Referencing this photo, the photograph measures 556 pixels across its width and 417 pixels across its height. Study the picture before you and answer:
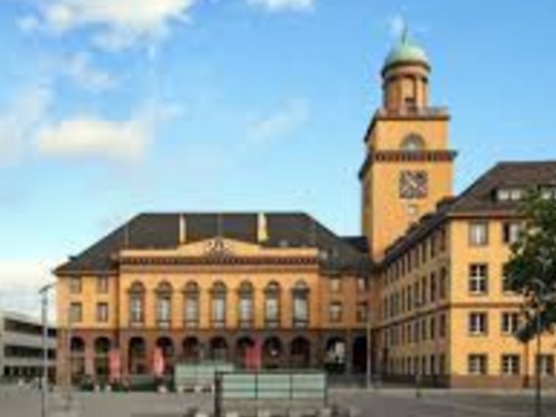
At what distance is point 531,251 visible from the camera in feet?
243

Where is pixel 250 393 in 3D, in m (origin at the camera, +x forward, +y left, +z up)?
(63.54, 1.29, -8.71)

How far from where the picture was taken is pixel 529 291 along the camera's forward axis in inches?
2998

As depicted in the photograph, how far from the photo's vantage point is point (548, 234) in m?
72.6

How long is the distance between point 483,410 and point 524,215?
14522 mm

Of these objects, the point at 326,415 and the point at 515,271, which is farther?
the point at 515,271

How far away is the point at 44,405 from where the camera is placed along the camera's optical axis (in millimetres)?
52808

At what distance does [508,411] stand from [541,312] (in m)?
7.49

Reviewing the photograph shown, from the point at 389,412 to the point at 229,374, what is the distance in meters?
10.5

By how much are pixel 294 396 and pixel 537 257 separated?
58.1 feet

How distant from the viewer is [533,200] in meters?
75.4

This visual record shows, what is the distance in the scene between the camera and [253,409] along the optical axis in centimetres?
6280

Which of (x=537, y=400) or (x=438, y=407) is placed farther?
(x=438, y=407)

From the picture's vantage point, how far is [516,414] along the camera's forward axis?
6544 cm

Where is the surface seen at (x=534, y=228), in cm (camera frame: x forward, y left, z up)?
(7664, -1456, -111)

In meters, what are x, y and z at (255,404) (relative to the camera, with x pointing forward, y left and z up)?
(63.14, 1.05, -9.20)

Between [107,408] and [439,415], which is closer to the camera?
[439,415]

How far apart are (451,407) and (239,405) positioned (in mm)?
16656

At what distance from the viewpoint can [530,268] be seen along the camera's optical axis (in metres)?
74.2

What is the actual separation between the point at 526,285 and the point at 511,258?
3.76m

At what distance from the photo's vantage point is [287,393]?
210 feet
